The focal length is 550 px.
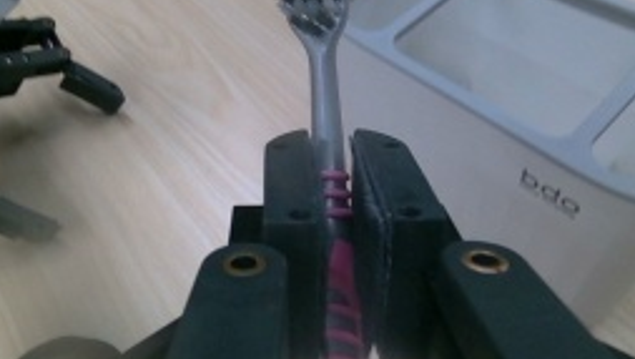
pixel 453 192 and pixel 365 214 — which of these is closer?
pixel 365 214

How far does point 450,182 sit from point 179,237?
152 millimetres

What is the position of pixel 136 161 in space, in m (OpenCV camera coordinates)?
(-0.113, -0.011, 0.335)

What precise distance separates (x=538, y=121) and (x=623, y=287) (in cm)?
9.2

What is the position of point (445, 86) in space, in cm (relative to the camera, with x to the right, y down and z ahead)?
(4.3, -3.2, 18.8)

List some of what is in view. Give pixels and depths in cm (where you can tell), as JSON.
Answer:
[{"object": "toothbrush", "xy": [322, 56]}, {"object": "grey holder", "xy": [558, 146], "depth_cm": 16.9}]

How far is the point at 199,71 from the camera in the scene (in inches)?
14.77

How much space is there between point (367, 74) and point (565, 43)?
0.280 feet

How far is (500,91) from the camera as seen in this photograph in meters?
0.282

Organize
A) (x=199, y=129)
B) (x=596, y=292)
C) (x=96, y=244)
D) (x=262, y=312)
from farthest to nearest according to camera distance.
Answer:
(x=199, y=129) > (x=96, y=244) > (x=596, y=292) > (x=262, y=312)

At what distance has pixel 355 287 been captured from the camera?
0.097 m

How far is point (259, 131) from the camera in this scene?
1.102 feet

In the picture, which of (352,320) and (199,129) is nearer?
(352,320)

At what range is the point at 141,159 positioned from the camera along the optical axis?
0.335 meters

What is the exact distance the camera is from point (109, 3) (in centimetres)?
43.7

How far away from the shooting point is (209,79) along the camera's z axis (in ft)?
1.212

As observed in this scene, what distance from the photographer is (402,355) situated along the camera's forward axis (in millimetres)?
86

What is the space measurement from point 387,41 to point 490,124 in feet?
0.172
